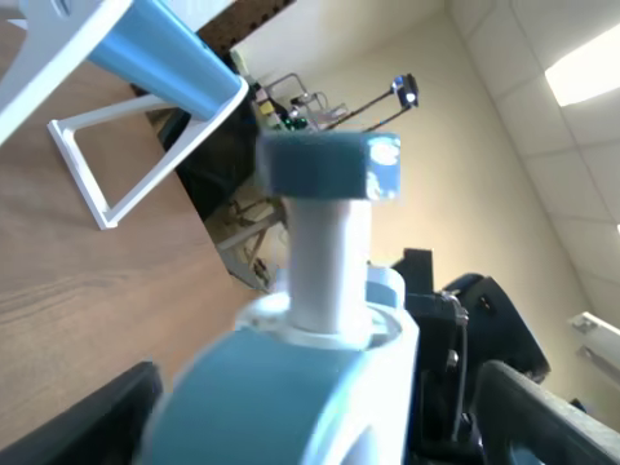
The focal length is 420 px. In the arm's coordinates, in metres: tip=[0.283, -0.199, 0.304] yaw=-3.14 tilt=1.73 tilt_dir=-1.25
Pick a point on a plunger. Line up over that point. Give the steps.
Plunger: pixel (318, 169)
Where the gripper would land: left of the picture
Error right in the picture: about -0.042 m (measured parallel to the ground, though from here the point appears right of the landing spot)
Error up in the picture: about -0.033 m
Picture right, in the arm's axes = (cos(yaw), sin(yaw)) = (cos(-3.14), sin(-3.14)) = (-1.000, -0.002)
Picture up, in the arm's axes = (-sin(yaw), cos(yaw)) = (0.002, -1.000)
Move = error right * picture right + error up * picture up = -0.042 * (-1.000, -0.002) + (-0.033) * (0.002, -1.000) = (0.042, 0.033) m
Target = tip + move = (0.283, -0.199) + (0.042, 0.033) = (0.325, -0.166) m
Length of the move = sqrt(0.042^2 + 0.033^2) = 0.053 m
Lined up already (within 0.02 m)? 0.053 >= 0.02, so no
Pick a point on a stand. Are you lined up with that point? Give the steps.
Stand: pixel (164, 65)
Where the gripper would land: left of the picture
Error right in the picture: about -0.221 m (measured parallel to the ground, though from here the point appears right of the landing spot)
Error up in the picture: about 0.319 m
Picture right, in the arm's axes = (cos(yaw), sin(yaw)) = (cos(-3.14), sin(-3.14)) = (-1.000, -0.002)
Picture up, in the arm's axes = (-sin(yaw), cos(yaw)) = (0.002, -1.000)
Move = error right * picture right + error up * picture up = -0.221 * (-1.000, -0.002) + 0.319 * (0.002, -1.000) = (0.222, -0.319) m
Target = tip + move = (0.283, -0.199) + (0.222, -0.319) = (0.505, -0.518) m
Length of the move = sqrt(0.222^2 + (-0.319)^2) = 0.389 m
Lined up (within 0.02 m)? 0.389 >= 0.02, so no
